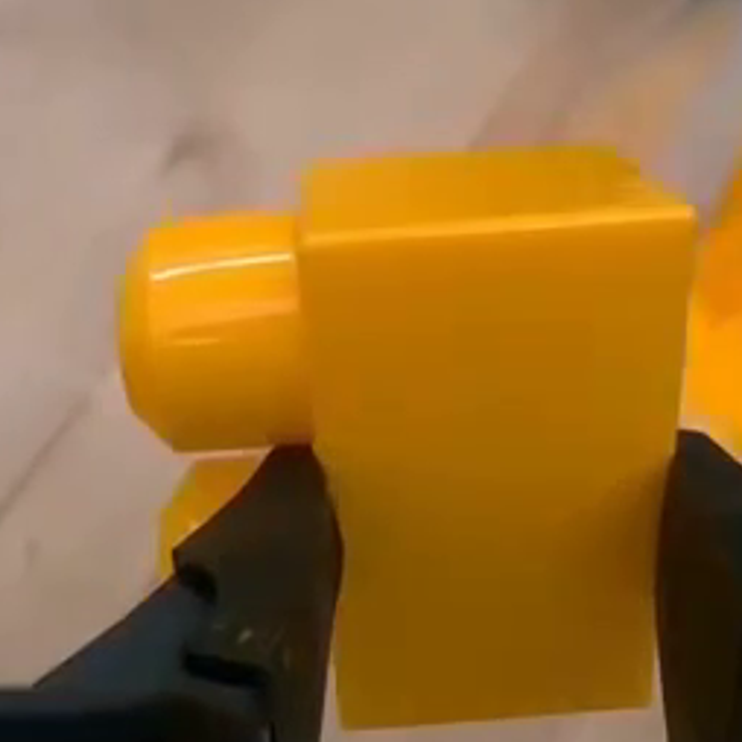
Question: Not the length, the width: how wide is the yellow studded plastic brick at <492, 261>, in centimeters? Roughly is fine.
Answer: around 4 cm

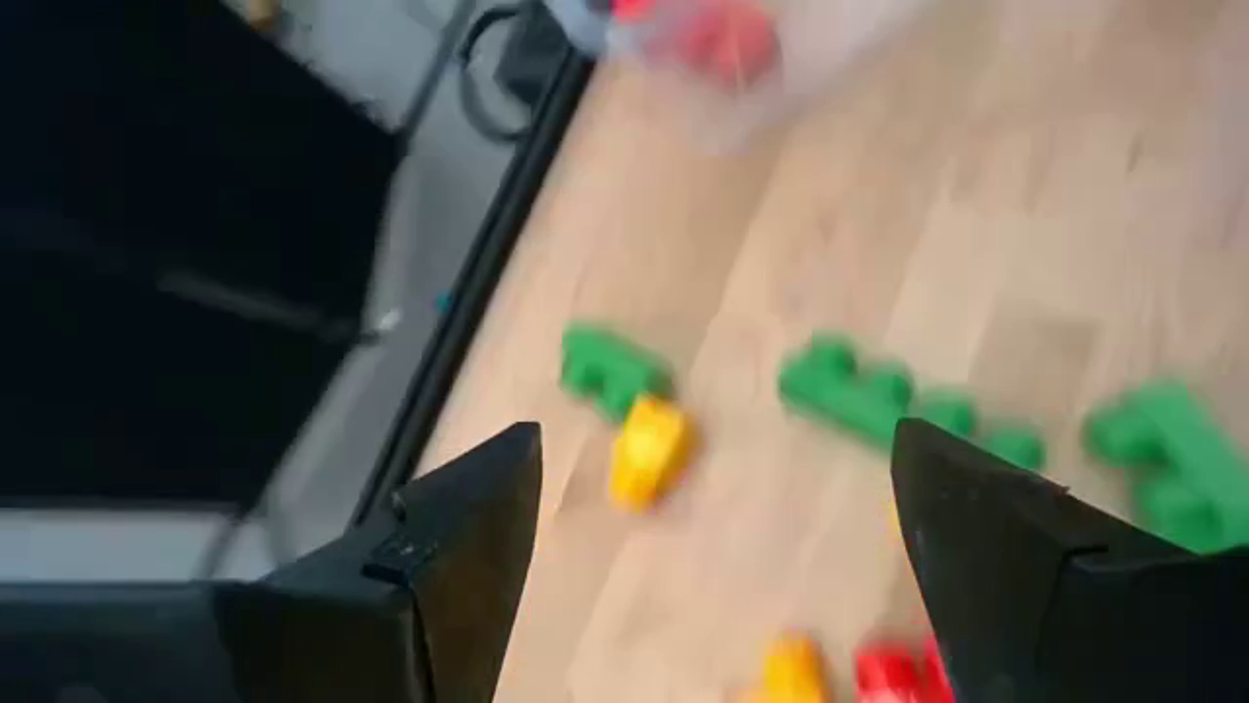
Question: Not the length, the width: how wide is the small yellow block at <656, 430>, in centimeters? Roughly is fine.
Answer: around 4 cm

